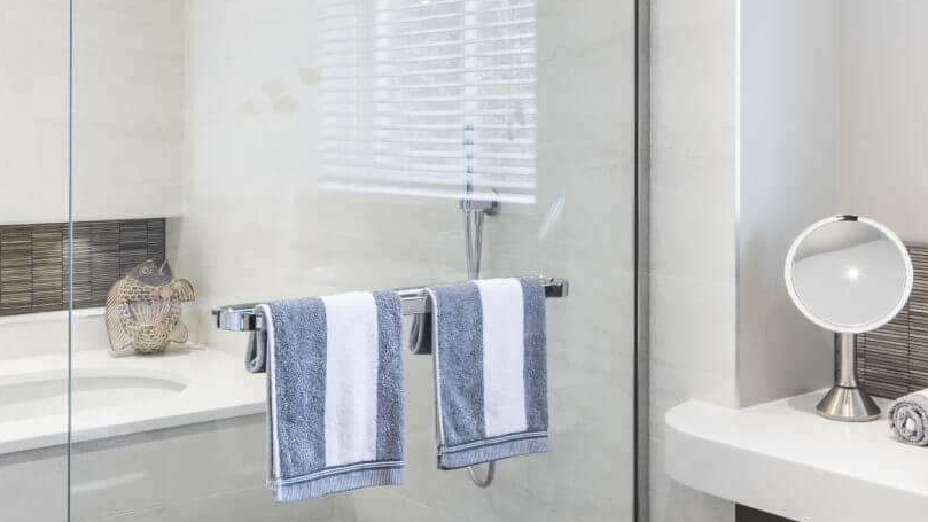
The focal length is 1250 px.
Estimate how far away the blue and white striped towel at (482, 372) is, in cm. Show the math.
Opposite edges: (485, 280), (492, 461)
True span: about 35.4 cm
Apparent span = sqrt((492 - 485)^2 + (461 - 280)^2) = 181 px
Distance = focal length * true span / apparent span = 1250 * 35.4 / 181 = 244.5 cm
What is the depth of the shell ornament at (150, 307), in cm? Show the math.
Opposite edges: (150, 260), (150, 354)
True span: about 14.5 cm
Apparent span = 354 - 260 = 94 px
Distance = focal length * true span / apparent span = 1250 * 14.5 / 94 = 192.8 cm
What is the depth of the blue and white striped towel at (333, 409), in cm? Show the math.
Opposite edges: (333, 295), (333, 493)
True span: about 34.8 cm
Apparent span = 493 - 295 = 198 px
Distance = focal length * true span / apparent span = 1250 * 34.8 / 198 = 219.7 cm
